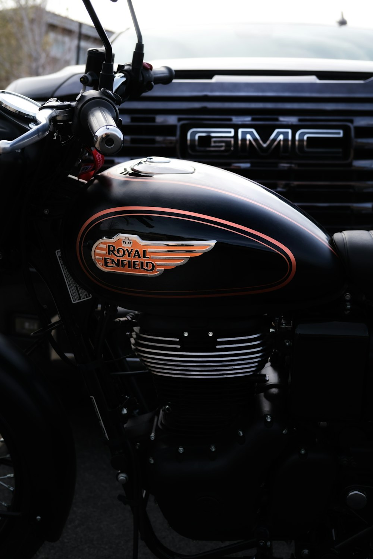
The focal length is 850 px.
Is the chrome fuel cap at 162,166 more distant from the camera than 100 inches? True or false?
False
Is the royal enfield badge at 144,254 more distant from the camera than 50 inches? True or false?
True
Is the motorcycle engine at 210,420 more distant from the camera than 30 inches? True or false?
True
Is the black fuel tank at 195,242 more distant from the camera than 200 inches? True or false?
False
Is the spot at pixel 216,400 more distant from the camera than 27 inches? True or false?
True
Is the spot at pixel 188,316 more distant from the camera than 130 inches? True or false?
False
